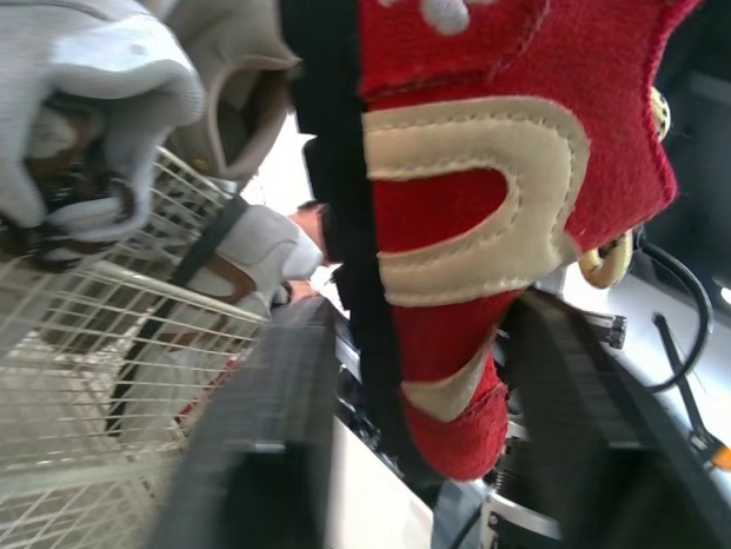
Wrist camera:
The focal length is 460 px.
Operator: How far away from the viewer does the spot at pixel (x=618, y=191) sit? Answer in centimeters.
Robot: 7.6 cm
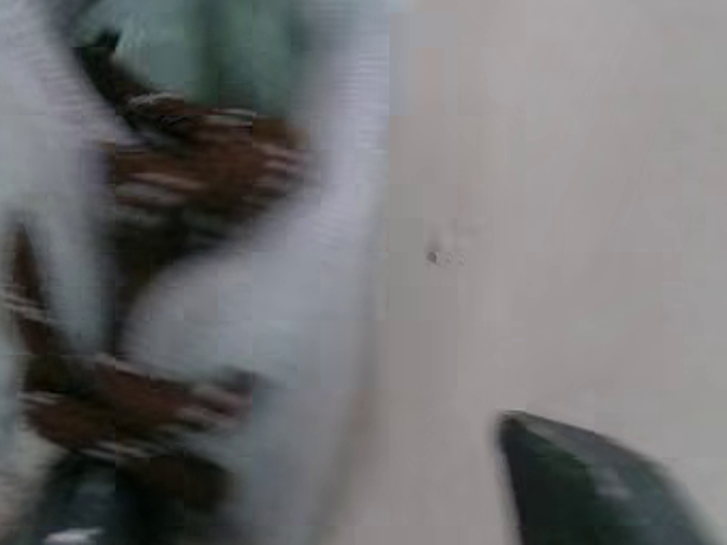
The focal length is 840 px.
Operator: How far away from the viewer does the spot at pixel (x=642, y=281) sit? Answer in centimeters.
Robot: 13.8 cm
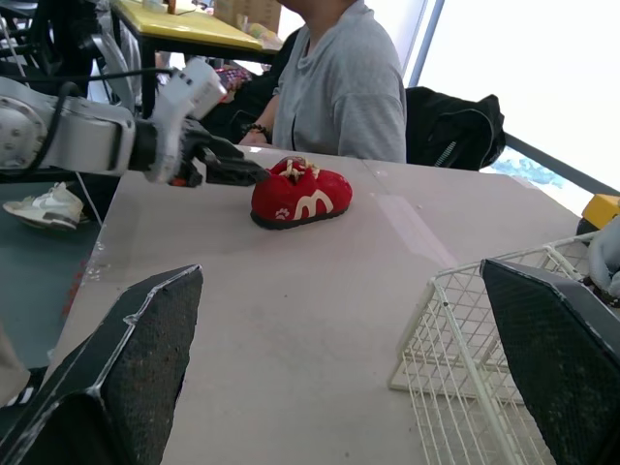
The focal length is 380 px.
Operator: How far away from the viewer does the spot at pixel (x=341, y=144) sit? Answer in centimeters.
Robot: 82.6 cm
